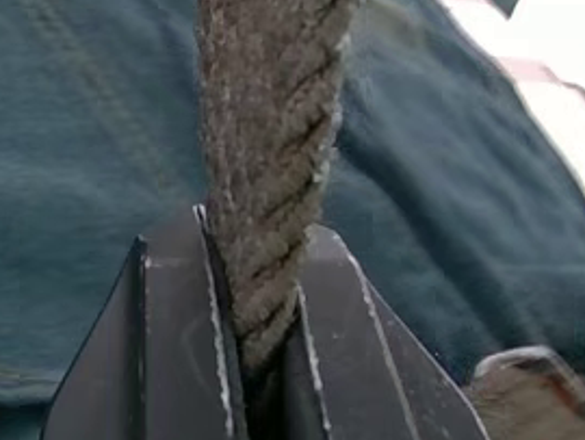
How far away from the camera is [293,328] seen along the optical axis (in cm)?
7.2

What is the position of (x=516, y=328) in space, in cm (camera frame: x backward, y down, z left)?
(-30.4, 3.6, -7.4)

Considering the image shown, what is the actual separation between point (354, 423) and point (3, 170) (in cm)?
14.1

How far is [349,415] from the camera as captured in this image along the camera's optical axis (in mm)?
65

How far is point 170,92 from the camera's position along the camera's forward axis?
0.258 m

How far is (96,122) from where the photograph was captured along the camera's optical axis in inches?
8.81

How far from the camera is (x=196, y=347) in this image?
2.65 inches

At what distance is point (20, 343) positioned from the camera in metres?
0.157

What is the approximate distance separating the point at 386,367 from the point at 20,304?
111 millimetres

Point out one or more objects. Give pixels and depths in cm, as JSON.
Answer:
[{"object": "woven braided belt", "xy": [278, 55], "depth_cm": 6.8}]

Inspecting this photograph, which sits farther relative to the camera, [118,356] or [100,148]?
[100,148]

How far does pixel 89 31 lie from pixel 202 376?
0.206m

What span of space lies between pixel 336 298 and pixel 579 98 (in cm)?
66.7

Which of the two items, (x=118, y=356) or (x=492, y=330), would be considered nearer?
(x=118, y=356)

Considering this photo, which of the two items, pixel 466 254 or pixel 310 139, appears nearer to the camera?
pixel 310 139

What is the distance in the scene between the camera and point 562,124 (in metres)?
0.601

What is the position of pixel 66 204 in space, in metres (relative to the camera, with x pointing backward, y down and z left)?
(-0.192, -0.003, 0.052)

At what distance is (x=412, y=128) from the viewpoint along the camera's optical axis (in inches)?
15.05
